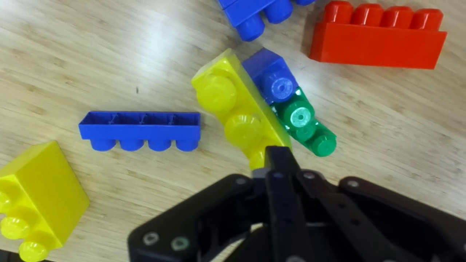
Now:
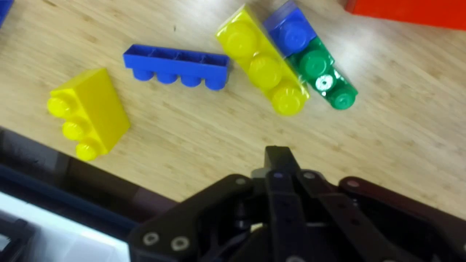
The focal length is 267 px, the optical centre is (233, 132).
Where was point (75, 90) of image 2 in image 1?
[17, 176]
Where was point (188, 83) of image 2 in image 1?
[156, 148]
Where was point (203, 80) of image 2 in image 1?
[173, 142]
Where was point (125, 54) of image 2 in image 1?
[81, 124]
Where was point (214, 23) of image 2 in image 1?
[180, 80]
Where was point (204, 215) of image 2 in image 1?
on the gripper
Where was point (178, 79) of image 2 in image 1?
[145, 144]
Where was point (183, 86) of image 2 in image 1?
[151, 151]
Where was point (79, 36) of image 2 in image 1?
[22, 109]
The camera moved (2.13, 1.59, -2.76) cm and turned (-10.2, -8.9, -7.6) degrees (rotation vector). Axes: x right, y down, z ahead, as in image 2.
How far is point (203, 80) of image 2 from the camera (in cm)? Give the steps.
Match in image 1: (173, 142)
Lens distortion: small
Corrected for the turn = (173, 142) rotated by (10.2, 8.9, 7.6) degrees = (217, 89)
Parallax in x = 217 - 203 = 14 px
Pixels from centre = 217 - 233 = -16 px
Depth = (focal length * move right - pixels from centre * move ahead) / parallax = (267 * 2.13 - (-16) * (-2.76)) / 14 = (568.71 - 44.16) / 14 = 524.55 / 14 = 37.5 cm
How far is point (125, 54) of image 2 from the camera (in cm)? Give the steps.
Match in image 1: (81, 124)
Lens distortion: small
Corrected for the turn = (81, 124) rotated by (10.2, 8.9, 7.6) degrees = (134, 61)
Parallax in x = 134 - 125 = 9 px, too small to triangulate
Depth by eye ≈ 32.9 cm
